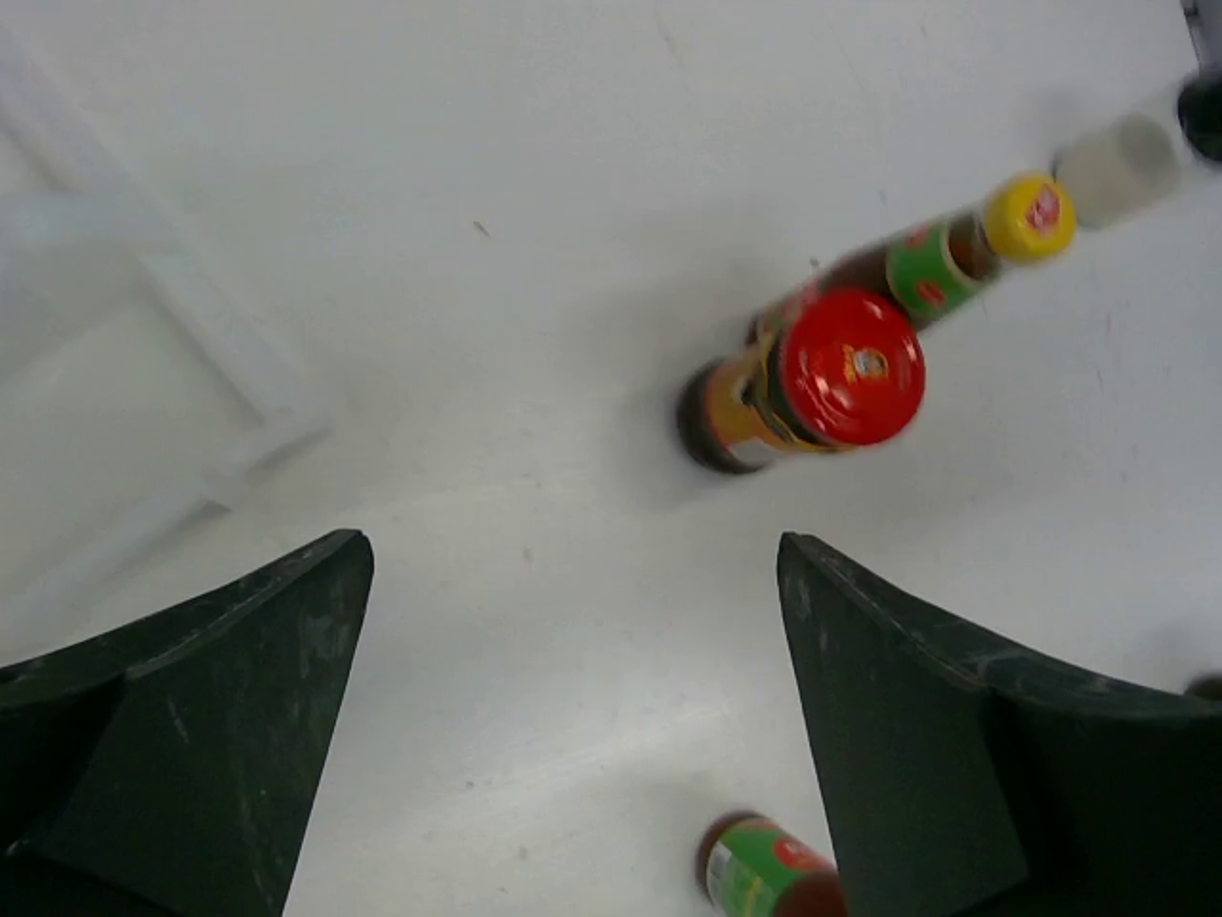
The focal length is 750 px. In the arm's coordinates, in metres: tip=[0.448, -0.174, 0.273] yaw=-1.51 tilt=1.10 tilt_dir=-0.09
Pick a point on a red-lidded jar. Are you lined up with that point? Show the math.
Red-lidded jar: pixel (833, 381)
Going straight down, the gripper lands at: (450, 588)
Error right in the image: about 0.133 m
Error up in the image: about 0.078 m
Image right, in the arm's axes = (cos(yaw), sin(yaw)) = (cos(-1.51), sin(-1.51)) = (0.061, -0.998)
Image up, in the arm's axes = (-sin(yaw), cos(yaw)) = (0.998, 0.061)
Move = error right * image right + error up * image up = 0.133 * (0.061, -0.998) + 0.078 * (0.998, 0.061) = (0.086, -0.128) m
New position = tip + move = (0.448, -0.174) + (0.086, -0.128) = (0.534, -0.302) m
Distance to move = sqrt(0.086^2 + (-0.128)^2) = 0.154 m
Lined up (within 0.02 m)? 0.154 >= 0.02, so no
